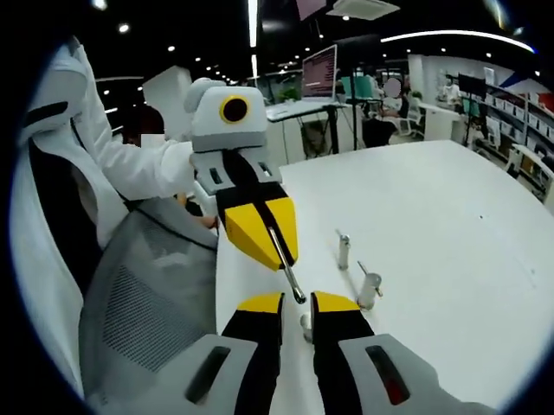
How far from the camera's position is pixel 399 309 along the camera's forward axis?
0.613 feet

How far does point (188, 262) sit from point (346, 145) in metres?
2.133

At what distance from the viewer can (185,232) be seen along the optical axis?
30.1cm

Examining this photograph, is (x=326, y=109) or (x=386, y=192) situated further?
(x=326, y=109)

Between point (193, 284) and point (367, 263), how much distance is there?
285 mm

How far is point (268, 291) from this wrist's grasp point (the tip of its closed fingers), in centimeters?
14.4

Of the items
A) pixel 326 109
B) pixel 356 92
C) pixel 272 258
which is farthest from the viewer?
pixel 356 92

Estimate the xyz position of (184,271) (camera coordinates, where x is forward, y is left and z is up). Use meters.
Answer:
(0.262, 0.172, -0.099)

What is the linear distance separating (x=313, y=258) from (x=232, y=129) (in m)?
0.225

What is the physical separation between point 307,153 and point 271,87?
3.561 m

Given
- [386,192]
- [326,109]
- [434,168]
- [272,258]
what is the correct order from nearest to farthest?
[272,258], [386,192], [434,168], [326,109]

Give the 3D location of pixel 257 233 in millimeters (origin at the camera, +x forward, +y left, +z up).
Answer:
(107, 18, -13)

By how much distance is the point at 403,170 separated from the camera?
0.468 meters

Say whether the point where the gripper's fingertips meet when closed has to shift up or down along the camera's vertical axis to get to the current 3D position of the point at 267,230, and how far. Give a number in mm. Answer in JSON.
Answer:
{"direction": "up", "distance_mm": 50}

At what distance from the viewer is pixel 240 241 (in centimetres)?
11.3

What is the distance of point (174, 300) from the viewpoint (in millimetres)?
211

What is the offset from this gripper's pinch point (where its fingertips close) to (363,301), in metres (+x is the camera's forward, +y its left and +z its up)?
(0.066, -0.088, -0.047)

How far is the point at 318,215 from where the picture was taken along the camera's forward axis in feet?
1.228

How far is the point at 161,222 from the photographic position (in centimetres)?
26.0

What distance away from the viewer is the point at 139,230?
0.221 metres

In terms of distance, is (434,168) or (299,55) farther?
(299,55)

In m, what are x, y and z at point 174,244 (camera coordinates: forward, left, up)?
(0.269, 0.195, -0.055)

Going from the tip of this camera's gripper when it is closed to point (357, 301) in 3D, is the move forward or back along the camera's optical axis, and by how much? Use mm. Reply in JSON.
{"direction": "forward", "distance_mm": 87}

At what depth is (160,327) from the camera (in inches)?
6.44

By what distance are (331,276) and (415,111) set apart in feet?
12.251

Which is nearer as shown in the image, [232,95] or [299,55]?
[232,95]

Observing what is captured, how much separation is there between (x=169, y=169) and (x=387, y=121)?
2.450m
